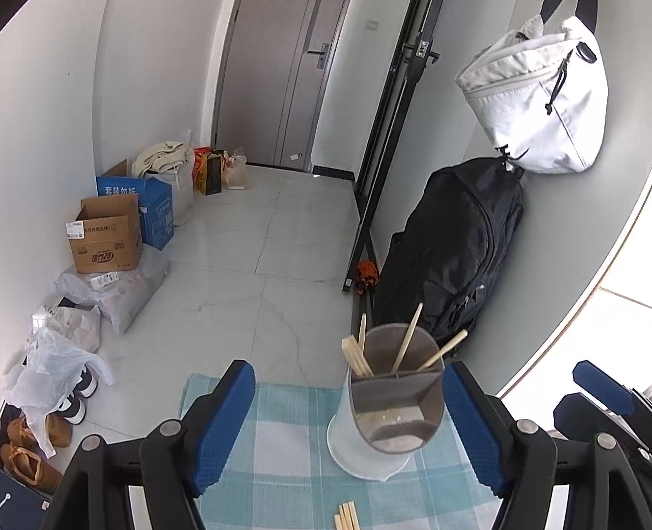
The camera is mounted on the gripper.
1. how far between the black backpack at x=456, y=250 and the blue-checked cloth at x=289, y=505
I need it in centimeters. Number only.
45.1
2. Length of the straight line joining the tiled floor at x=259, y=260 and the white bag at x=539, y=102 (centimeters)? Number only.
124.3
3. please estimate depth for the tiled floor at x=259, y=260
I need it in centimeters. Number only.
136.6
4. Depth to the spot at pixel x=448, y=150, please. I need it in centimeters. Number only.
84.3
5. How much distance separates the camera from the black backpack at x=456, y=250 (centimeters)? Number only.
47.2
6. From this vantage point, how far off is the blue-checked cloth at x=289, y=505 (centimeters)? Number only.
26.9
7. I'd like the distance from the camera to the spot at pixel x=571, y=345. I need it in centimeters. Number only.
38.7
